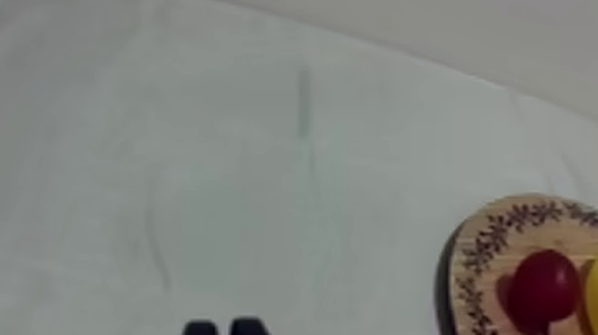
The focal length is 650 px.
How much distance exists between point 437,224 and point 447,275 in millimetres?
54

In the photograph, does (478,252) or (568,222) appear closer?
(478,252)

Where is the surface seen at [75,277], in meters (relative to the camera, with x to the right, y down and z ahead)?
(-0.122, 0.060, 0.336)

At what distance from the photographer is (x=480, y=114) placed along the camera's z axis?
0.62 m

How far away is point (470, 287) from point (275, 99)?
224mm

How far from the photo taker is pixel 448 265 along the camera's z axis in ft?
1.39

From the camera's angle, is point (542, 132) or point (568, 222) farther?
point (542, 132)

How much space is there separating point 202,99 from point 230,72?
0.05m

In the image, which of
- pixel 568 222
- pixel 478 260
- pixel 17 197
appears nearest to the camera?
pixel 17 197

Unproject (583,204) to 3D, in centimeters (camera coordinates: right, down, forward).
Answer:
(26.6, 2.9, 55.8)

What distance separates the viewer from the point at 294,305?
0.37m

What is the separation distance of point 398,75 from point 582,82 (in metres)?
0.24

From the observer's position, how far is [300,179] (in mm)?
461

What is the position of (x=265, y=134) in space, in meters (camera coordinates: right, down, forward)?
(-0.025, -0.025, 0.489)

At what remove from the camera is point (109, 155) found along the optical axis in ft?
1.38

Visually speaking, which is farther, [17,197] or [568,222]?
[568,222]

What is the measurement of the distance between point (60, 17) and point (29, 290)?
0.30 metres

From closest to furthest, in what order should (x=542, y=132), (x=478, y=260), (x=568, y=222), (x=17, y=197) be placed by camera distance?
(x=17, y=197), (x=478, y=260), (x=568, y=222), (x=542, y=132)

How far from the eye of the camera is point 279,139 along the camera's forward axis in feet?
1.60

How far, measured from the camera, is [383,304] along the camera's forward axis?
0.39 meters

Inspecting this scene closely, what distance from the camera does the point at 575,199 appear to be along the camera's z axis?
56.6 cm

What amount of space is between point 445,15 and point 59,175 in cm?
43.4

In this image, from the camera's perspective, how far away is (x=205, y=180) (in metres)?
0.43
